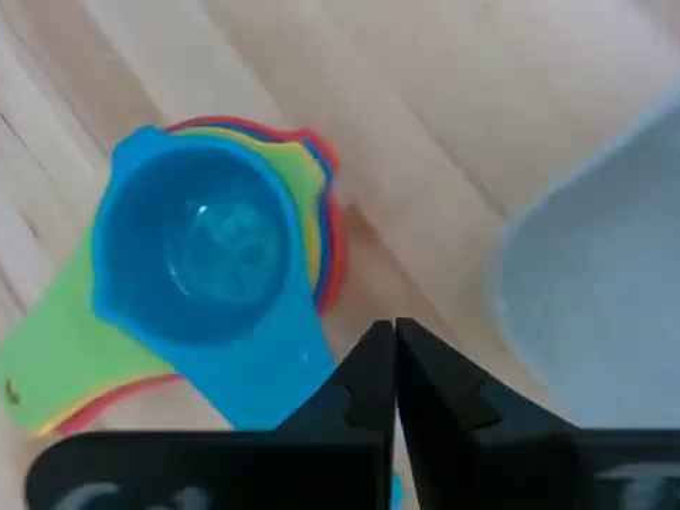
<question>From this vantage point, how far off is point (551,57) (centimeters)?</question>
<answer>18.4 cm</answer>
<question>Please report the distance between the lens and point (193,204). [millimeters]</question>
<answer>162 mm</answer>
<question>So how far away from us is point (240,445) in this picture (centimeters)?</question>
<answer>3.5 cm</answer>
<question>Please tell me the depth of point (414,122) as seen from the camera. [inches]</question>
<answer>7.6 in</answer>
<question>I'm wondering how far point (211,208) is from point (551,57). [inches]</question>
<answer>5.8 in</answer>
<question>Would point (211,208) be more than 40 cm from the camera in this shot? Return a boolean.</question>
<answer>False</answer>
